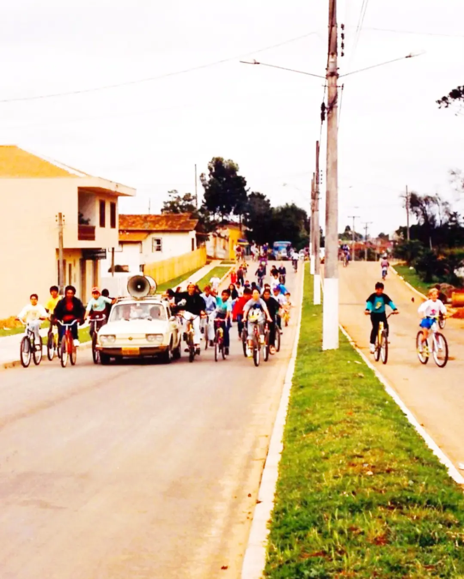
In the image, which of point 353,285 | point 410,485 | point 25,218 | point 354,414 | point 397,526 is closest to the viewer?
point 397,526

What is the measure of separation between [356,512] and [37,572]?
2.25 metres

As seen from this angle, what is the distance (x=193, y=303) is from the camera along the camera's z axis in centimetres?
2470

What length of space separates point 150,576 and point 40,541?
111 cm

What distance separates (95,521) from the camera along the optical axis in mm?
7617

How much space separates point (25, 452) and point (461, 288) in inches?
2119

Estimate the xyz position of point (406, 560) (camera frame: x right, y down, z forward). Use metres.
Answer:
(1.01, 1.57, 5.81)

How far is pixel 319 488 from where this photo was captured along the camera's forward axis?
8.05m

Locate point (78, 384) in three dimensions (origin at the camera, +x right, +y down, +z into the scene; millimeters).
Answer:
(-2783, 1721, 18281)

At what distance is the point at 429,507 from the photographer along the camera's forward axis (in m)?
7.24

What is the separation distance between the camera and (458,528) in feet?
21.8

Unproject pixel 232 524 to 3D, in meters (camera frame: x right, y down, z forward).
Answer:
(0.00, 1.82, 7.77)

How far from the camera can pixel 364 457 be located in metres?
9.34

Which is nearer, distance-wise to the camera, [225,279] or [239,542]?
[239,542]

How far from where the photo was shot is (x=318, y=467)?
29.6 ft

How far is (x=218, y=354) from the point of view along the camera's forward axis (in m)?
25.3

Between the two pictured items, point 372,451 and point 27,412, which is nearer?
point 372,451

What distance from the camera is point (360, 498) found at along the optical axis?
24.6 feet

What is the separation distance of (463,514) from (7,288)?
155ft

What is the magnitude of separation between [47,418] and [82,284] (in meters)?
45.6

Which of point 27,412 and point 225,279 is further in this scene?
point 225,279

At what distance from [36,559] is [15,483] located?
8.36 ft

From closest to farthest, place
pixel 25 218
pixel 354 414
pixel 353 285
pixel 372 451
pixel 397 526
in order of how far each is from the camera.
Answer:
pixel 397 526 < pixel 372 451 < pixel 354 414 < pixel 25 218 < pixel 353 285
